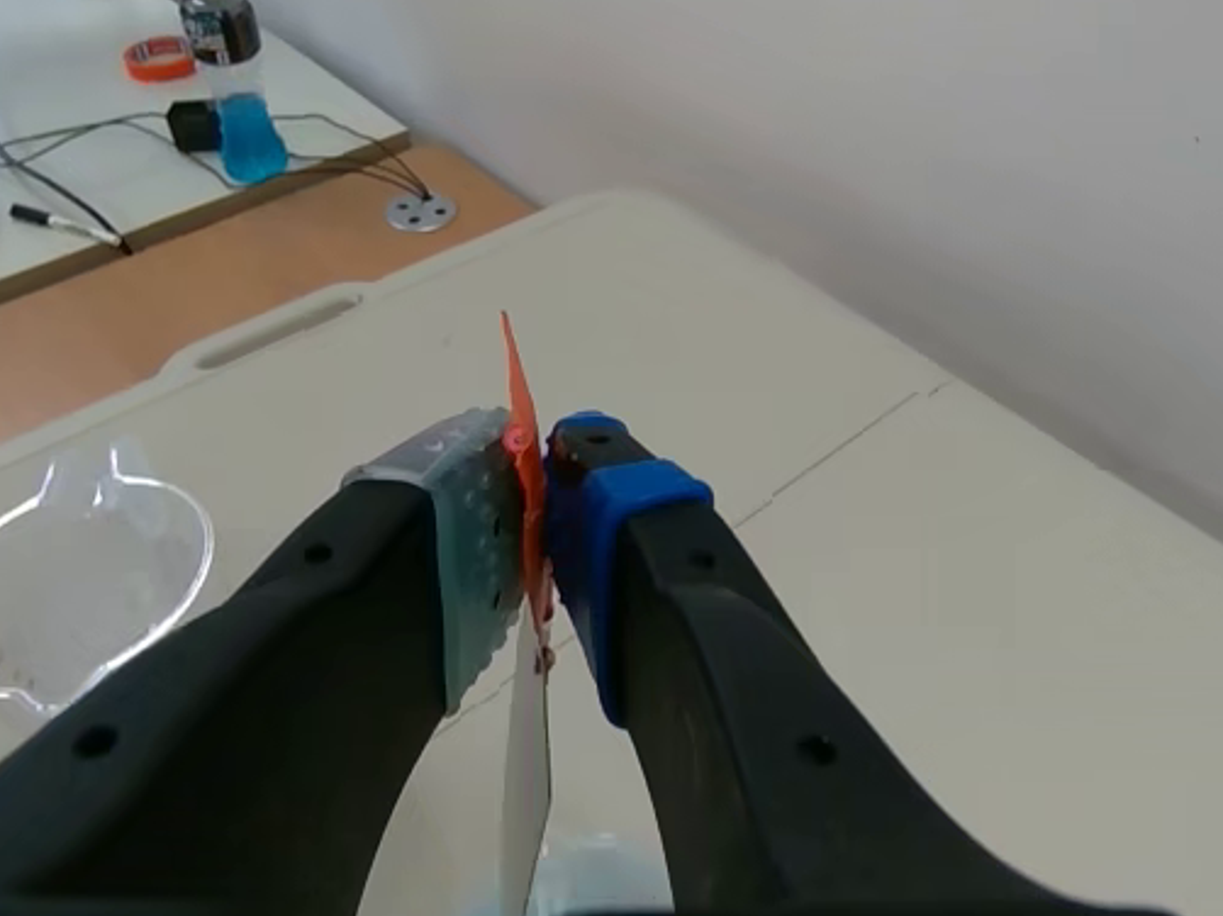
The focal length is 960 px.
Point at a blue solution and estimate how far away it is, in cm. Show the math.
Location: (252, 144)
Edge pixels: (248, 93), (257, 180)
Apparent size = sqrt((257 - 248)^2 + (180 - 93)^2) = 87 px
Actual size: about 9.0 cm
Depth = focal length * actual size / apparent size = 960 * 9.0 / 87 = 99.3 cm
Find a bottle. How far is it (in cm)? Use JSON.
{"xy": [218, 15], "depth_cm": 90.3}
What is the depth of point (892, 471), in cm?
49.1
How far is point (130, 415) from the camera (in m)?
0.492
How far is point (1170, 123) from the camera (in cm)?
51.9
